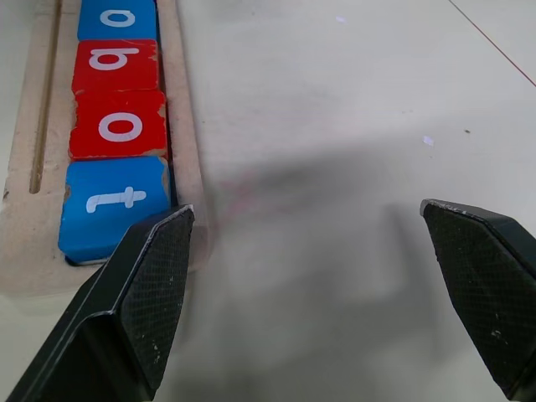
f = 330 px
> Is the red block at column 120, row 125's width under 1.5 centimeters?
Nope.
